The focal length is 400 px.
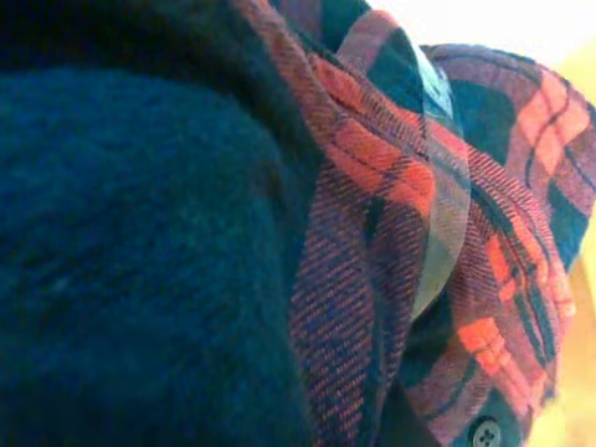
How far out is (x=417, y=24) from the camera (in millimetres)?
529

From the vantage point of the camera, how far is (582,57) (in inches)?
21.01

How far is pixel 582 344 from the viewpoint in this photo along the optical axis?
0.49 m

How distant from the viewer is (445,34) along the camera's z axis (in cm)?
54.6

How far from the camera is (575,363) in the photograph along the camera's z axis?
1.573ft

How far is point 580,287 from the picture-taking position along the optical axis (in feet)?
1.68
